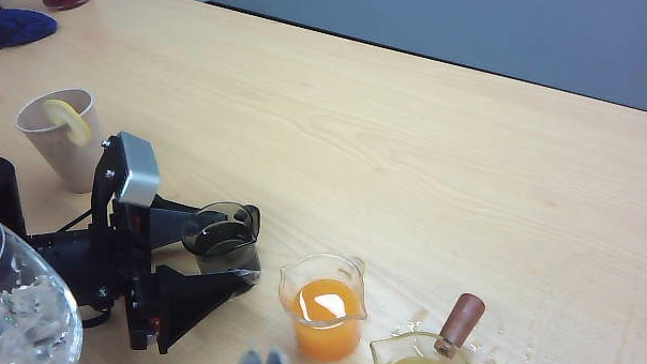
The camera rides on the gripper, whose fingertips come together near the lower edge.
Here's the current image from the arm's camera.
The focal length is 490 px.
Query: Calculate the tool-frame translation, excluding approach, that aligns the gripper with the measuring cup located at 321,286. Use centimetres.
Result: right: 1.3 / down: 18.0
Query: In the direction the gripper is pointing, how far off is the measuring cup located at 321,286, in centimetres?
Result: 20.2
